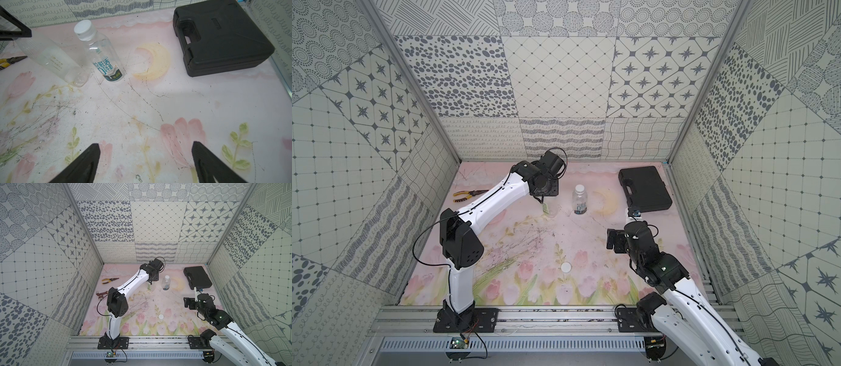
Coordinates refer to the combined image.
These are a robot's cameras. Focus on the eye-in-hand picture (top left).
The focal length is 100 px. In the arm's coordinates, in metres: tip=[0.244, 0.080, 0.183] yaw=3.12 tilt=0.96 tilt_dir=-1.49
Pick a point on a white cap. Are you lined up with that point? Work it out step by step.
White cap: pixel (83, 27)
Spot straight below the gripper: (155, 147)
Offset right in the image ≈ -0.129 m
Offset up in the image ≈ 0.198 m
Image right, in the arm's axes = (cos(yaw), sin(yaw)) = (cos(3.12), sin(3.12)) = (-1.000, 0.022)
Image up, in the arm's axes = (-sin(yaw), cos(yaw)) = (-0.022, -1.000)
Move = offset right × image right + offset up × image up = -0.129 × (-1.000, 0.022) + 0.198 × (-0.022, -1.000) = (0.125, -0.201) m
Goal = tip + move = (0.244, 0.080) + (0.125, -0.201) = (0.369, -0.121) m
Distance to move = √(0.125² + (-0.201)²) = 0.237 m
Lined up (within 0.02 m)? 0.237 ≥ 0.02, so no
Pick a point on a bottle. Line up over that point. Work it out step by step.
Bottle: pixel (52, 58)
Spot straight below the gripper: (155, 147)
Offset right in the image ≈ -0.243 m
Offset up in the image ≈ 0.178 m
Image right, in the arm's axes = (cos(yaw), sin(yaw)) = (cos(3.12), sin(3.12)) = (-1.000, 0.022)
Image up, in the arm's axes = (-sin(yaw), cos(yaw)) = (-0.022, -1.000)
Move = offset right × image right + offset up × image up = -0.243 × (-1.000, 0.022) + 0.178 × (-0.022, -1.000) = (0.239, -0.183) m
Goal = tip + move = (0.244, 0.080) + (0.239, -0.183) = (0.483, -0.103) m
Distance to move = √(0.239² + (-0.183)²) = 0.301 m
Lined up before moving (within 0.02 m)? 0.301 ≥ 0.02, so no
